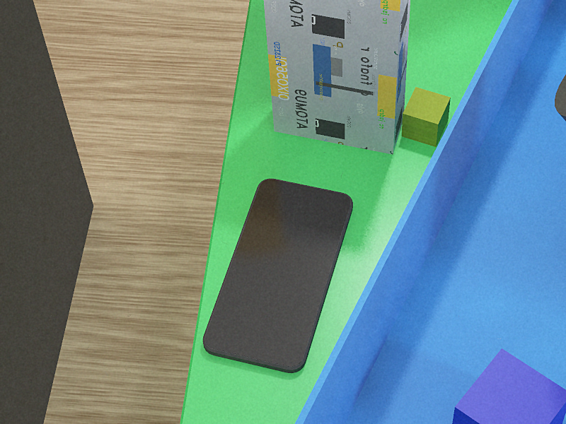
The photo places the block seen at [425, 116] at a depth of 98.2 centimetres.
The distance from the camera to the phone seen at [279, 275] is 93.0 centimetres.
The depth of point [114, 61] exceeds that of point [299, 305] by 127.3 centimetres.
